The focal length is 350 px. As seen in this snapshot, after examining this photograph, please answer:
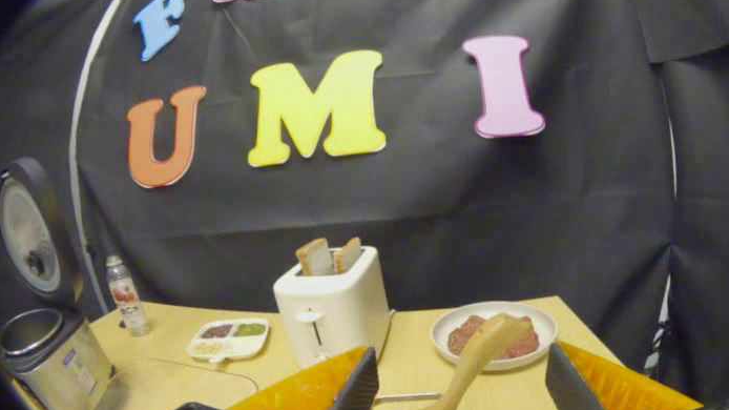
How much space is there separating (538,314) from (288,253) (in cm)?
59.4

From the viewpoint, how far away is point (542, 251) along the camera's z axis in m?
0.730

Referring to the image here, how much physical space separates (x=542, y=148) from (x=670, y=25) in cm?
57.5

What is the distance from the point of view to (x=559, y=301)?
0.570 metres

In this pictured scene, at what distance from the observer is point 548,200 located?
0.720 m

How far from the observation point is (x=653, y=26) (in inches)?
21.82

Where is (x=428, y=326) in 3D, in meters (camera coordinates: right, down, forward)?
(0.108, 0.254, 0.580)

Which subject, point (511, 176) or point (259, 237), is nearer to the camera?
point (511, 176)

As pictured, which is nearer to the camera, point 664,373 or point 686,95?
point 686,95

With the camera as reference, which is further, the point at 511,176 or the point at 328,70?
the point at 328,70

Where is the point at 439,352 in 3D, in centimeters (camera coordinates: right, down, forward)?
(10.2, 25.1, 45.5)

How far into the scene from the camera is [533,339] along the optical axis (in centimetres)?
43.4

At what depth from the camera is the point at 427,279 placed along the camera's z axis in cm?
78.0

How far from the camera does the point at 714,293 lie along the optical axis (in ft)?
1.509

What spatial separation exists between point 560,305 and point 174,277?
101.1 cm

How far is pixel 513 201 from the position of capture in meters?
0.737

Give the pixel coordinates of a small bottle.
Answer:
(124, 294)

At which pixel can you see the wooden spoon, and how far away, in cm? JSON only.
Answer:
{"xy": [452, 397], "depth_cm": 22.2}

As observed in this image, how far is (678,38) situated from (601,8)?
25.3cm
